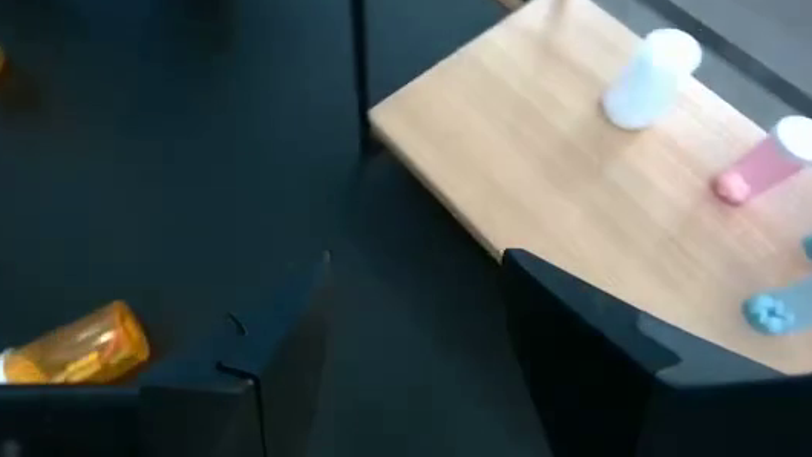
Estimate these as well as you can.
(1) Would pulling the white bottle seen at (647, 80) to the left bring it closer to the centre of the photo?
Solution: Yes
(2) Which half of the photo, left or right, would you crop off to keep the pink bottle seen at (766, 163)?
Solution: Left
